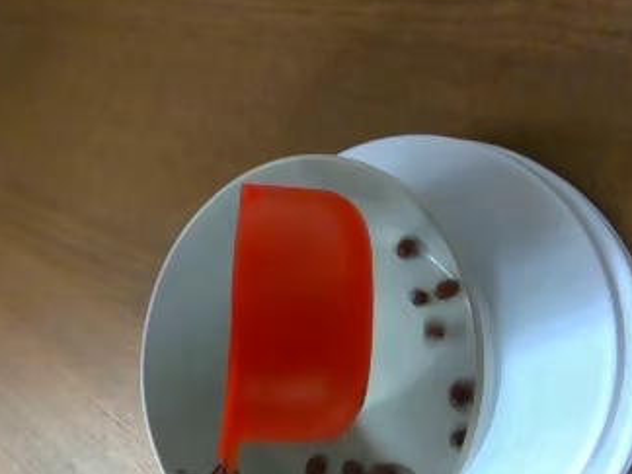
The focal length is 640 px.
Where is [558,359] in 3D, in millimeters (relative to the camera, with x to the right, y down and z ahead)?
(67, 35, 185)

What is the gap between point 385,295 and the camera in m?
0.22

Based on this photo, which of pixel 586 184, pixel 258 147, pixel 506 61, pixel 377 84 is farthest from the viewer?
pixel 258 147

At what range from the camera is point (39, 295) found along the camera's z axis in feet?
1.35

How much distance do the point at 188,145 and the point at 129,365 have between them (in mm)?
129

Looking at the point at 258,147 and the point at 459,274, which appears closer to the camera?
the point at 459,274

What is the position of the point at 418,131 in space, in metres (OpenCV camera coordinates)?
(0.041, -0.043, 0.271)

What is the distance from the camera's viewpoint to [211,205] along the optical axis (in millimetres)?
207

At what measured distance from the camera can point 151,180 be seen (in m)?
0.36

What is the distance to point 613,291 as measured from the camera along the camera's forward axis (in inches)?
7.33

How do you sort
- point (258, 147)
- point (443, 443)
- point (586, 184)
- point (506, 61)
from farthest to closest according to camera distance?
point (258, 147) → point (506, 61) → point (586, 184) → point (443, 443)

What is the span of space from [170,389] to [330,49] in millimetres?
177

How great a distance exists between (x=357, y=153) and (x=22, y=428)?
0.31 meters

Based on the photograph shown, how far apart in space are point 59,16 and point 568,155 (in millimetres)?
384

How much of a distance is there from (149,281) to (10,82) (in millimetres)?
252

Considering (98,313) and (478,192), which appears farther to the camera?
(98,313)

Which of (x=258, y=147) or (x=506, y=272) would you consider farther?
(x=258, y=147)

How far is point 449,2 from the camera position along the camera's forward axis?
27.5 cm

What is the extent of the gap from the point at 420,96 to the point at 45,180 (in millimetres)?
284

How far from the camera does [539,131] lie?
0.24 metres

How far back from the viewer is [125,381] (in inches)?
13.60

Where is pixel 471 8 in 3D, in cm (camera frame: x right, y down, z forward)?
(6.1, -9.1, 26.9)

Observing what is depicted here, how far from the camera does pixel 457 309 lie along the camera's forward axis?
7.86 inches
